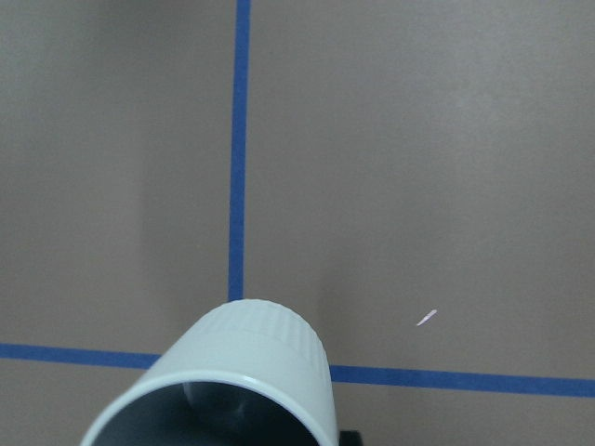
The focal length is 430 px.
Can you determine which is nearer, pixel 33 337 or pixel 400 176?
pixel 400 176

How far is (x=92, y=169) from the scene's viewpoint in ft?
0.984

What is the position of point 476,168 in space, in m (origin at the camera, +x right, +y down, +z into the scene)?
(0.110, -0.033, 0.265)

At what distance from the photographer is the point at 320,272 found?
27.1 cm

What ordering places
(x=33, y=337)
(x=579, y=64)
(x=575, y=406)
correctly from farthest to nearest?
(x=33, y=337)
(x=579, y=64)
(x=575, y=406)

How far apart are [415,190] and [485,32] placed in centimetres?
11.1

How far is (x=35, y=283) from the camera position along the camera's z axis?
29.6 cm

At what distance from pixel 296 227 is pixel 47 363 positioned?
191 mm

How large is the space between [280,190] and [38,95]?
0.637ft

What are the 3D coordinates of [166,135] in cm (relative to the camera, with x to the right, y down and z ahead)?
(-9.0, -5.9, 29.5)

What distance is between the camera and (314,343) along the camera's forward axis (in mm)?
163

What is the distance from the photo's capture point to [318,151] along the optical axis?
28.0 centimetres

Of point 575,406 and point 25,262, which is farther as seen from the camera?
point 25,262

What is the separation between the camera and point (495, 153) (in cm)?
26.5

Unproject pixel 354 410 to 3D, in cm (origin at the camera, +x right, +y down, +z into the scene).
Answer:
(3.4, 11.4, 25.9)

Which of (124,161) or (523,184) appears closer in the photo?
(523,184)

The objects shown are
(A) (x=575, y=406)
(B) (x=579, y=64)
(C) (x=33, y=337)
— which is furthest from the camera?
(C) (x=33, y=337)

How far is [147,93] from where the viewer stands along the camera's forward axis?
0.987 ft

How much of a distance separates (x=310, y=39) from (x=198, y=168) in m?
0.115

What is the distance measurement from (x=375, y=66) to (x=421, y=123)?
0.049 meters

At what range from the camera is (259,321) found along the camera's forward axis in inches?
5.97

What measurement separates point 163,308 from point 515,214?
229mm

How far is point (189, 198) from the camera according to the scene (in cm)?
28.8
